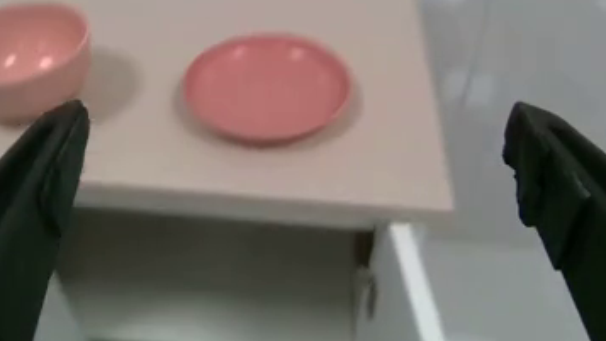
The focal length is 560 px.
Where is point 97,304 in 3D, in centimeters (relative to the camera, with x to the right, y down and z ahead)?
(-30.1, 19.5, 80.3)

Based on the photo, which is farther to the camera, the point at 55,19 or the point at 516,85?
the point at 516,85

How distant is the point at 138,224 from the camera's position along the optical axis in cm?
88.8

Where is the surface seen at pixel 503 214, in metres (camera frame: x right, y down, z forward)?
(0.489, 0.107, 1.423)

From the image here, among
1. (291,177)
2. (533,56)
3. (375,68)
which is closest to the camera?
(291,177)

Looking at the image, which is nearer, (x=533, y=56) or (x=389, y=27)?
(x=389, y=27)

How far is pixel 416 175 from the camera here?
1.638ft

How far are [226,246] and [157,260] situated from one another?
0.108 meters

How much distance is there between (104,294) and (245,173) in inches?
17.32

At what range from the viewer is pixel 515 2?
0.991 meters

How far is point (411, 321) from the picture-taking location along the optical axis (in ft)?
1.460

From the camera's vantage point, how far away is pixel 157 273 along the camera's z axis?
837 millimetres

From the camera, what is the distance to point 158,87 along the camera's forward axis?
0.578 metres

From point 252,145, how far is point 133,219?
45.0cm

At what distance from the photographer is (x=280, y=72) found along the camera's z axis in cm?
60.0

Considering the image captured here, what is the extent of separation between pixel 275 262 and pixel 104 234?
27.9cm

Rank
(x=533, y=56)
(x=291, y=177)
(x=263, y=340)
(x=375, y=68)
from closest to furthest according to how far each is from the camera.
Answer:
(x=291, y=177)
(x=375, y=68)
(x=263, y=340)
(x=533, y=56)

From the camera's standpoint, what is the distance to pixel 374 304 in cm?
56.8

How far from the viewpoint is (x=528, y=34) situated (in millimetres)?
1042

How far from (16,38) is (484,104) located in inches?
35.90

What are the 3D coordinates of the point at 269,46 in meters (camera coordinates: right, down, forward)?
(-0.040, -0.138, 0.613)

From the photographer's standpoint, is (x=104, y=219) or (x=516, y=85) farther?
(x=516, y=85)

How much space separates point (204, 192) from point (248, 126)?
0.091 meters
